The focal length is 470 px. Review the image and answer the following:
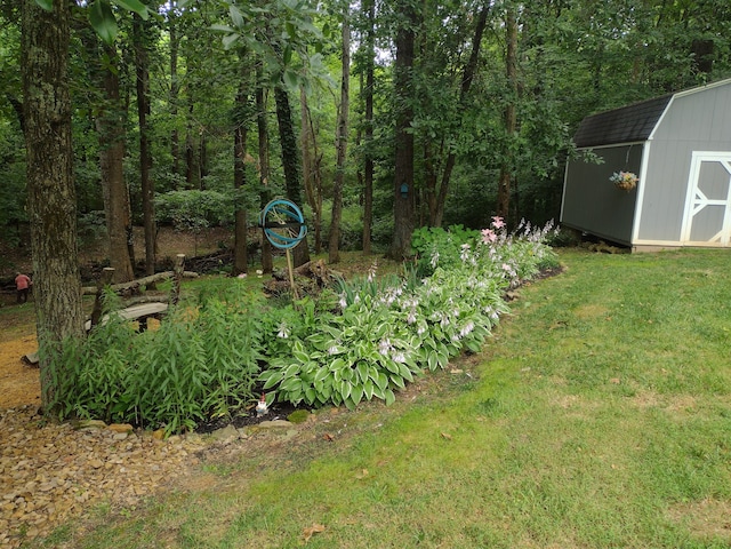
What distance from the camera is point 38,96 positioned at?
3176 millimetres

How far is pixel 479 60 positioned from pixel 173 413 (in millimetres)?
8694

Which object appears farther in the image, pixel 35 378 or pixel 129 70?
pixel 129 70

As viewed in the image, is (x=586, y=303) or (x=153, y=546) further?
(x=586, y=303)

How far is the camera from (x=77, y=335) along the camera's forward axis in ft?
11.8

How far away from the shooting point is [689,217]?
9227 millimetres

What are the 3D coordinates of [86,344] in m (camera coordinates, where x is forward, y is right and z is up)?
(3.51, -2.07, -0.52)

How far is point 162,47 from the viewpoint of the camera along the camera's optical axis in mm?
7699

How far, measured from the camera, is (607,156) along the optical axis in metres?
10.5

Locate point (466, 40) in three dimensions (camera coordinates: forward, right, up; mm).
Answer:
(9648, 2063, 4768)

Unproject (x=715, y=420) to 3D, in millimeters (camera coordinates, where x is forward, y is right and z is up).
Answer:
(3180, 2355, -980)

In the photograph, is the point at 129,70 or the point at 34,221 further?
the point at 129,70

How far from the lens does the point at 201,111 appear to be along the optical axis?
10445mm

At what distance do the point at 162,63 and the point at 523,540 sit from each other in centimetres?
796

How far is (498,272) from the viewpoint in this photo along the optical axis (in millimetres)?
6270

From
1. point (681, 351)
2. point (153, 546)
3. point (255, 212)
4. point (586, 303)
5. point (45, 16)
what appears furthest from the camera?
point (255, 212)

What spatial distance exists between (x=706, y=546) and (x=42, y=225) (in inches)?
170

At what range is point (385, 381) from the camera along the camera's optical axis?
157 inches

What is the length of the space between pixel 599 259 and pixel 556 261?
4.38ft

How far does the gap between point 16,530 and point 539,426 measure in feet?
10.3

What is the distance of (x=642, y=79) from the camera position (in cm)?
1415

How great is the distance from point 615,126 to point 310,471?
34.3ft

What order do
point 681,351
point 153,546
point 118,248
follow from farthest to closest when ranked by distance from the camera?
point 118,248 > point 681,351 > point 153,546
